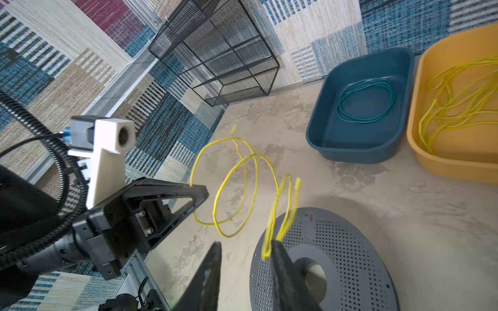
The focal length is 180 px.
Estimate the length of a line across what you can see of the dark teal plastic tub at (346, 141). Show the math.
Physical size: about 17.7 cm
Opposite edges: (318, 97), (408, 109)
Apparent size = sqrt((408 - 318)^2 + (109 - 97)^2) = 91 px
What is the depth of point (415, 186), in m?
0.283
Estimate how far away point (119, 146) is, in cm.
18.1
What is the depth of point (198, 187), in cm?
19.7
